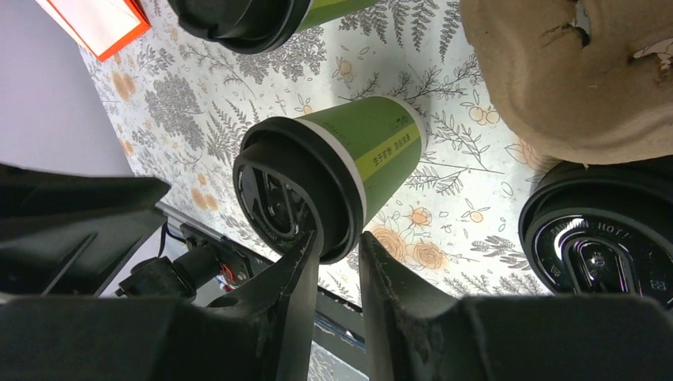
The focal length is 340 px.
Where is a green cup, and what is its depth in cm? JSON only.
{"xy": [323, 164], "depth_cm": 16.3}
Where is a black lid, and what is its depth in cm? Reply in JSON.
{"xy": [251, 25], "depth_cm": 14.2}
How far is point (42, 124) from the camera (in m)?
0.610
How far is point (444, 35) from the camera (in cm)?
21.0
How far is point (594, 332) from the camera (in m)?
0.031
